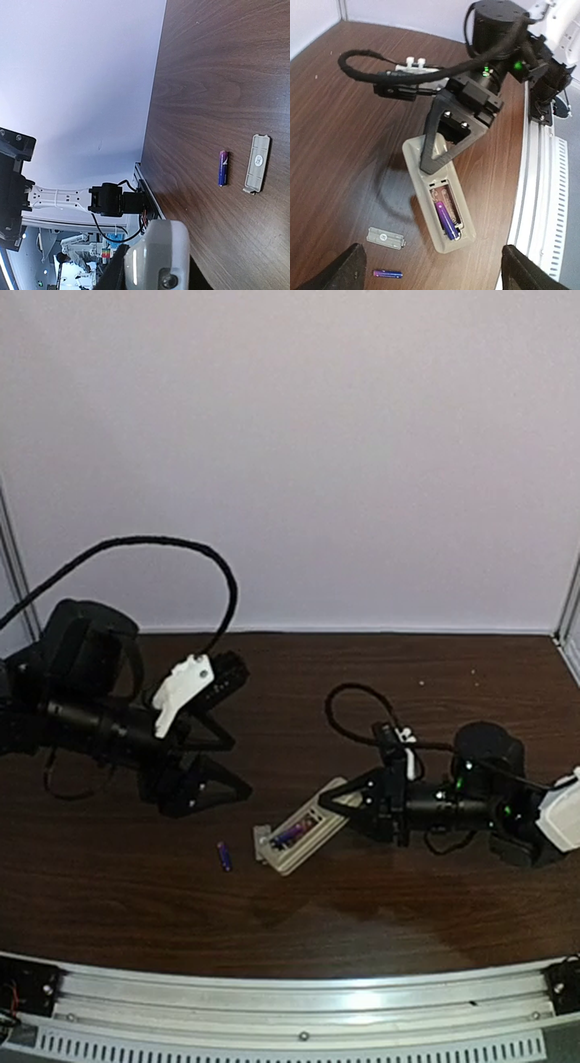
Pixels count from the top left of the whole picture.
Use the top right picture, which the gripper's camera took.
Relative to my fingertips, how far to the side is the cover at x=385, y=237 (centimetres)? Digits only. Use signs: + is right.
-7.4
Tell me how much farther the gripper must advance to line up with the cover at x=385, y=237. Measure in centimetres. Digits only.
15.1
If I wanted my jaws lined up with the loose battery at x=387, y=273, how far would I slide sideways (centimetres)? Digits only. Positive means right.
-6.8
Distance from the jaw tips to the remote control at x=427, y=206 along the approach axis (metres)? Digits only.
0.103
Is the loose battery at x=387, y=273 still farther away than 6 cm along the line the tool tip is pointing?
yes
